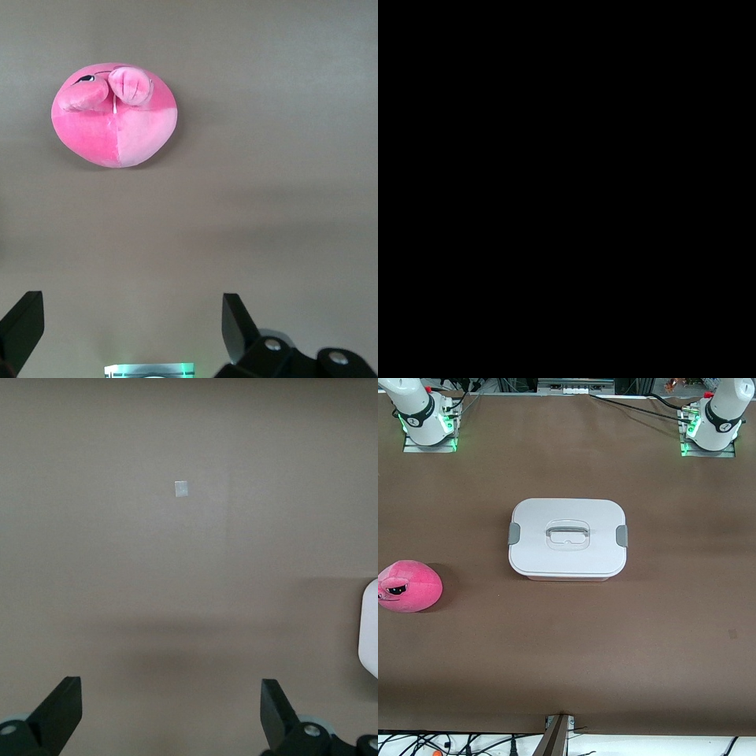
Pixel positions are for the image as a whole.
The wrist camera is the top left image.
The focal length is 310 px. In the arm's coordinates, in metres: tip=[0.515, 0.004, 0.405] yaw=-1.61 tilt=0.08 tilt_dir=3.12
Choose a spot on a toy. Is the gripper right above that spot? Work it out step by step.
Toy: at (116, 116)
Spot straight below the gripper: (147, 179)
Offset right in the image ≈ -0.037 m
Offset up in the image ≈ 0.108 m
Image right, in the arm's axes = (cos(yaw), sin(yaw)) = (cos(-1.61), sin(-1.61)) = (-0.039, -0.999)
Image up, in the arm's axes = (-sin(yaw), cos(yaw)) = (0.999, -0.039)
Move = offset right · image right + offset up · image up = -0.037 · (-0.039, -0.999) + 0.108 · (0.999, -0.039) = (0.109, 0.033) m
Goal = tip + move = (0.515, 0.004) + (0.109, 0.033) = (0.624, 0.037) m
Length of the move = √(0.109² + 0.033²) = 0.114 m
Lined up (within 0.02 m)? 0.114 ≥ 0.02, so no
